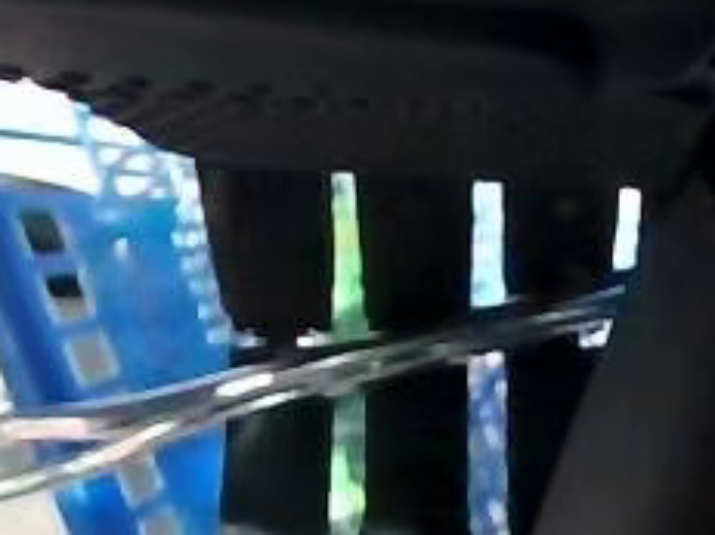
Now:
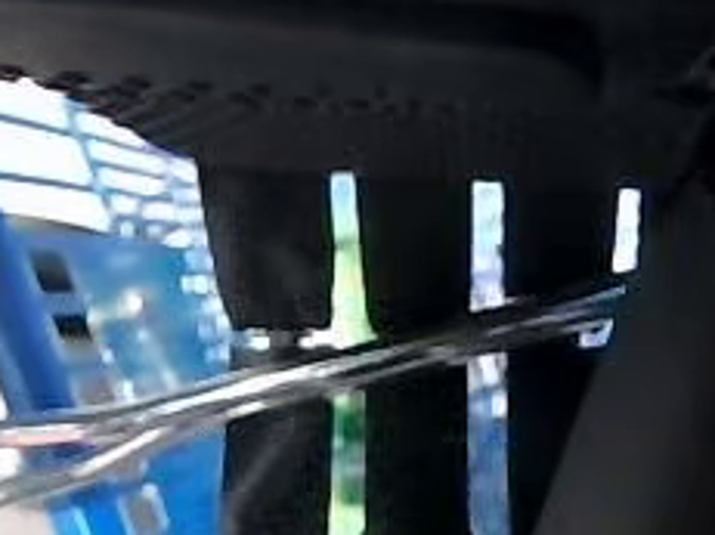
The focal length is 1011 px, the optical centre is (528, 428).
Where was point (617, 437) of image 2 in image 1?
on the gripper
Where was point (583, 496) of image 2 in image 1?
on the gripper
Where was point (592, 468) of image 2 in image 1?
on the gripper
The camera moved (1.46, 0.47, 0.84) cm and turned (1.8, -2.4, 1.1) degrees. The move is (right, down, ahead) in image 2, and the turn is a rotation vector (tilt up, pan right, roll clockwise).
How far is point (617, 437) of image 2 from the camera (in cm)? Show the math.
In image 1: it moves with the camera, so can't triangulate
Depth by eye ≈ 7.9 cm
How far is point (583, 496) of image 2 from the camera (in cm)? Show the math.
In image 1: it moves with the camera, so can't triangulate
Depth by eye ≈ 8.3 cm
